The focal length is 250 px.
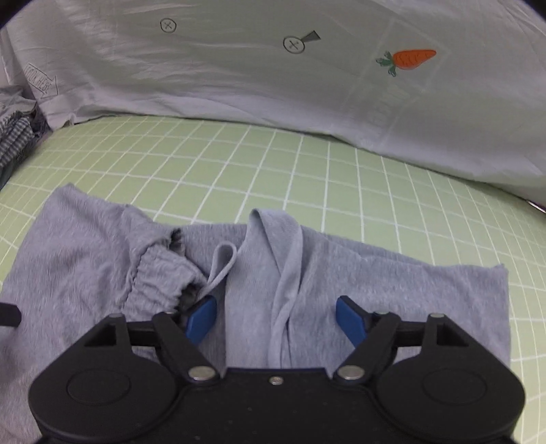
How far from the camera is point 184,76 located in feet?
1.011

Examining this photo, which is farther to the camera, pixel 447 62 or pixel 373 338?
pixel 447 62

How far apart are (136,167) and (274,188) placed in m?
0.173

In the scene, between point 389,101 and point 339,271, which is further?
point 389,101

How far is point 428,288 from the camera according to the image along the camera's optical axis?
16.9cm

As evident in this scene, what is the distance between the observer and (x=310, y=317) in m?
0.135

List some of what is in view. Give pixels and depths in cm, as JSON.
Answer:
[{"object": "bunched waistband", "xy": [160, 280], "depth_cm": 12.0}]

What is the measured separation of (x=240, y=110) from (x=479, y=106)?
32.9 centimetres

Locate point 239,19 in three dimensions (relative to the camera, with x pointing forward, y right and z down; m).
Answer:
(0.222, -0.049, -0.263)

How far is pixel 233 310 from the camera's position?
0.130 meters

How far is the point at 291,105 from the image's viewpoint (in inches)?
12.32

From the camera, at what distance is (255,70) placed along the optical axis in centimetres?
28.3

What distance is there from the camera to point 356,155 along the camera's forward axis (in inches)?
12.26

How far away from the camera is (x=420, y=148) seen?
0.300 m

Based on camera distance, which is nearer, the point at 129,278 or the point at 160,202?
the point at 129,278

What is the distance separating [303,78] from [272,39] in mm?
65

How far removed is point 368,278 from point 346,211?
0.102 meters

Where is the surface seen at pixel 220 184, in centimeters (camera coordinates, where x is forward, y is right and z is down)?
(25.6, -6.2, -5.4)
